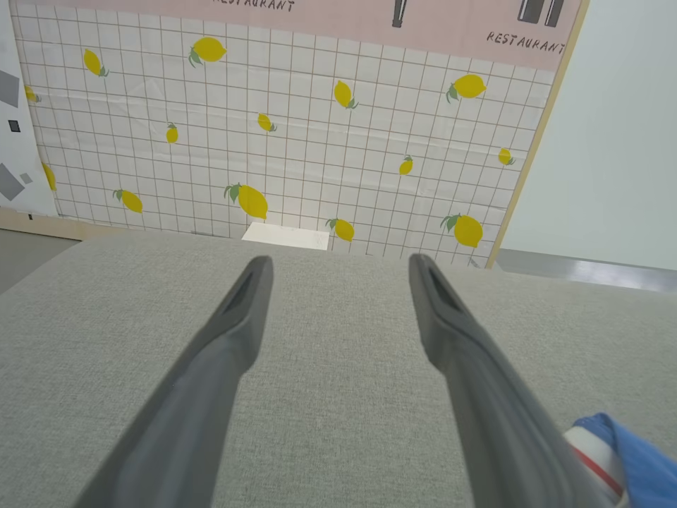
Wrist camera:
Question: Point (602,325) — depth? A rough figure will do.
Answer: Approx. 36 cm.

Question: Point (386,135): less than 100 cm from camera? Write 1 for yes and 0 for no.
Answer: 1

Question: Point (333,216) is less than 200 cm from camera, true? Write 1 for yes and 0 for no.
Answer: 1

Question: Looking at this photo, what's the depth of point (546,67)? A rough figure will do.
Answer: Approx. 75 cm.

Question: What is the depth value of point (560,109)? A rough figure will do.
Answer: Approx. 94 cm.

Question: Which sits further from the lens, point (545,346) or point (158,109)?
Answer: Point (158,109).

